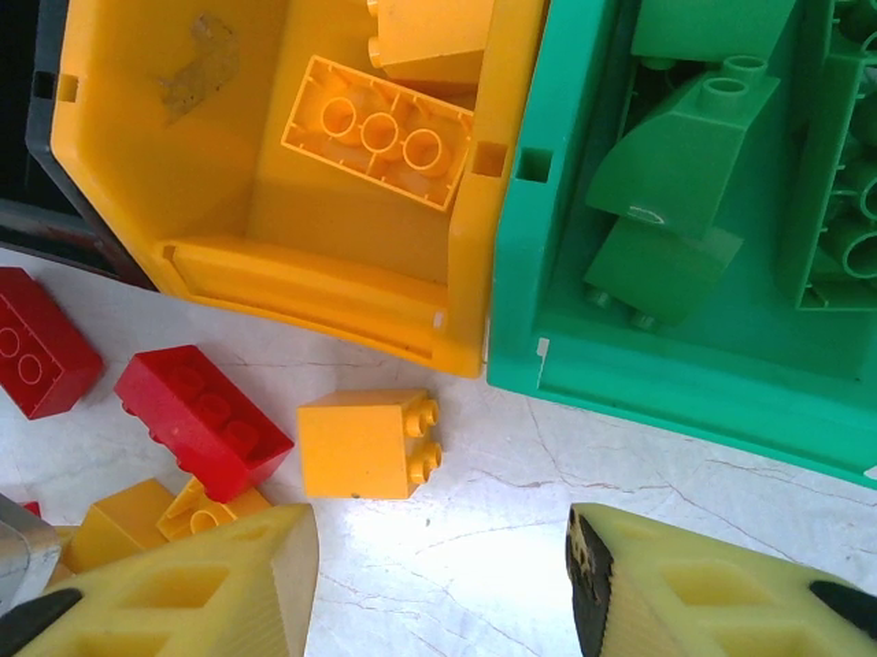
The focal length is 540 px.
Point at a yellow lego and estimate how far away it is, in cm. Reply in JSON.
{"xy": [366, 445], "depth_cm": 17.8}
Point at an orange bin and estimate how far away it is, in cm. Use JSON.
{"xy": [178, 89], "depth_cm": 16.5}
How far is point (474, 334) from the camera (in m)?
0.145
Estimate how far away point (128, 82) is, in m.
0.148
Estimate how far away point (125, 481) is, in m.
0.246
